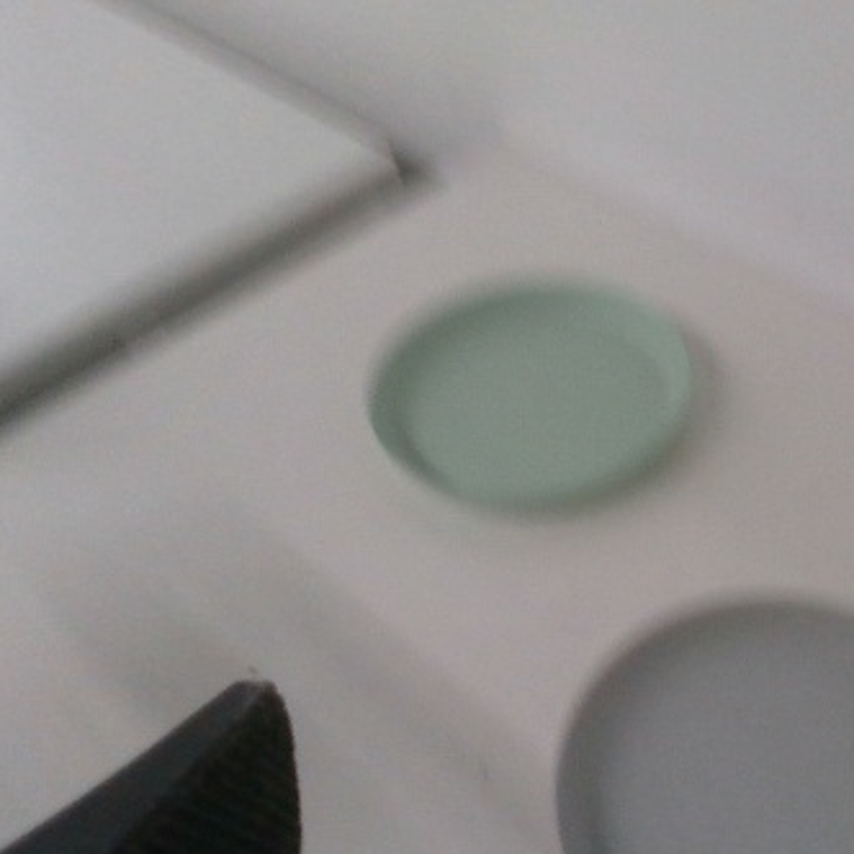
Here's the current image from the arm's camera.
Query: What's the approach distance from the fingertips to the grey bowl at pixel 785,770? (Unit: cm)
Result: Roughly 31.4 centimeters ahead of the tips.
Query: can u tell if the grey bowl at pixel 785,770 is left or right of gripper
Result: Right, as far as I can tell.
